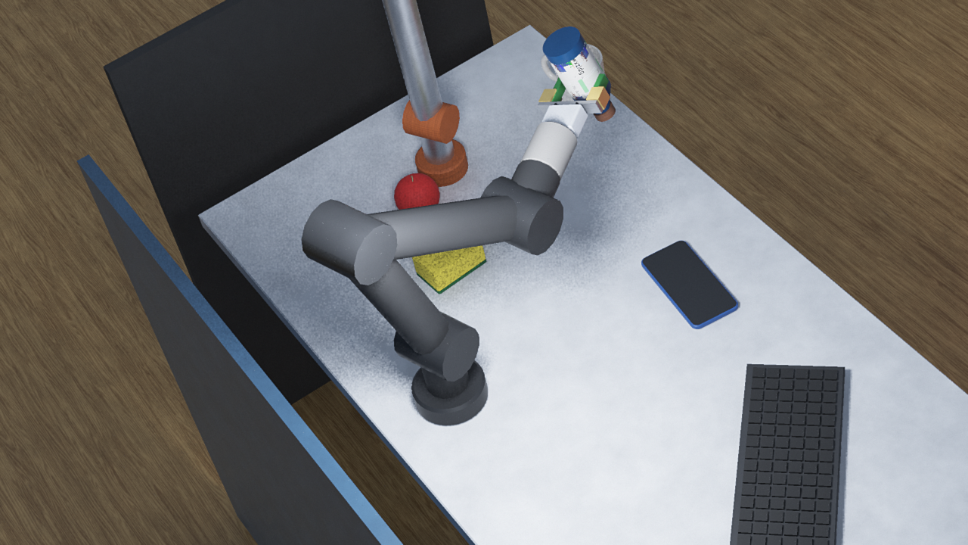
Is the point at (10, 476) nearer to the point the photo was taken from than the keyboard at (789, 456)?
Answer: No
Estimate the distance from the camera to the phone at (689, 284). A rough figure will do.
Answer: 9 ft or so.
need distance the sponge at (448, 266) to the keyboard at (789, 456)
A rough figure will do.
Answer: 2 ft or so.
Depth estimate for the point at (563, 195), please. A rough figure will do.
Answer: 9 ft from the camera.
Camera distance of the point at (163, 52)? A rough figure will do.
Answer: 9 ft or so.
